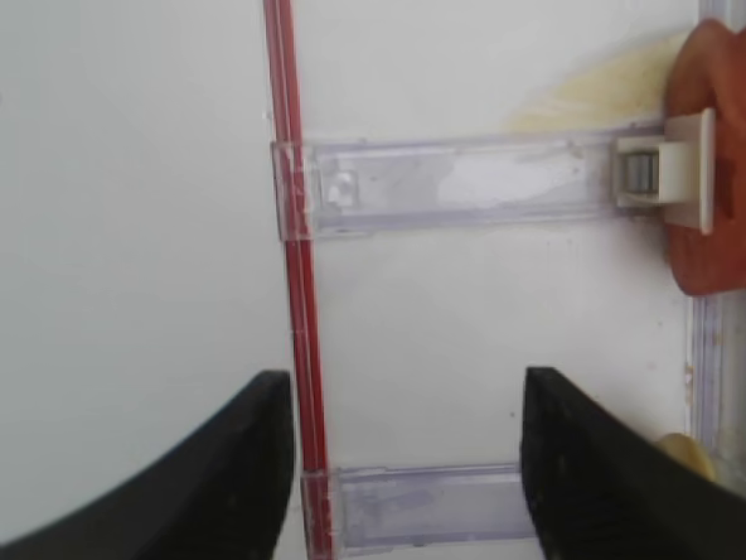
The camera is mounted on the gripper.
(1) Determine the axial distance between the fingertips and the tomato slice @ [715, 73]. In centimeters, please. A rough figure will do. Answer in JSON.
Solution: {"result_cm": 10}
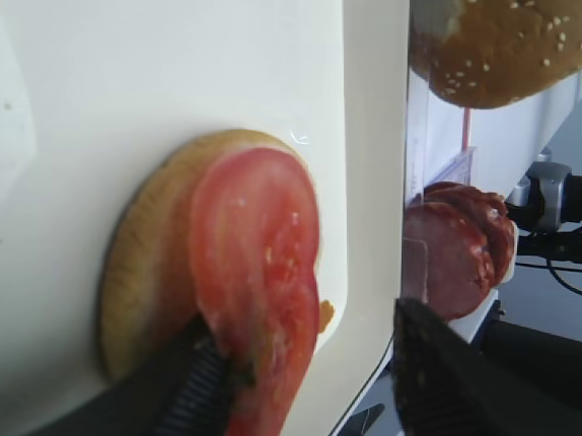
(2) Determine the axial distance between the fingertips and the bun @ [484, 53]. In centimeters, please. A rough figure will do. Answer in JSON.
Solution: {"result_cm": 10}
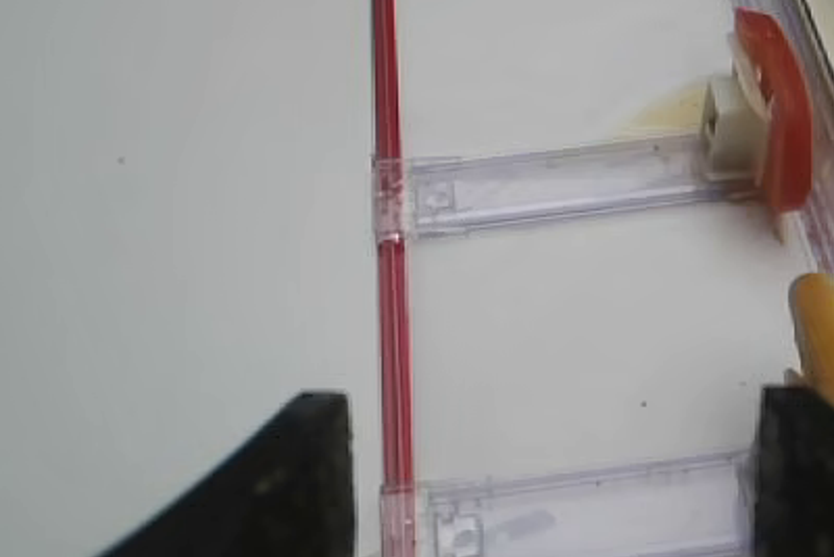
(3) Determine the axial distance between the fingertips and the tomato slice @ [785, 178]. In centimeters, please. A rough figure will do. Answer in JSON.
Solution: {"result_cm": 24}
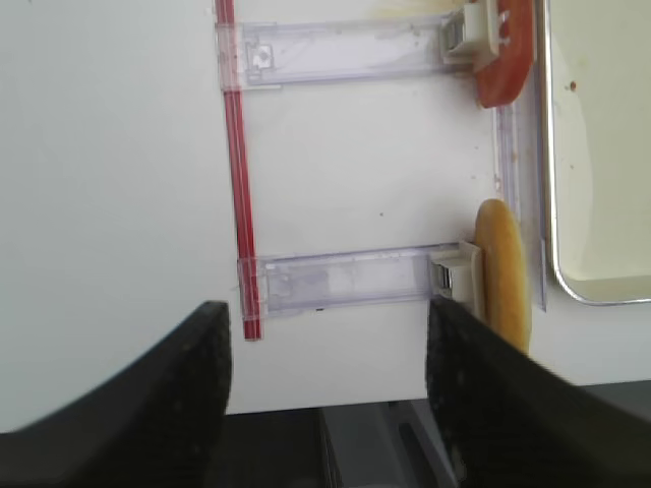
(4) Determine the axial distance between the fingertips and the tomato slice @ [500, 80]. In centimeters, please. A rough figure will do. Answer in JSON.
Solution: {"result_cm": 17}
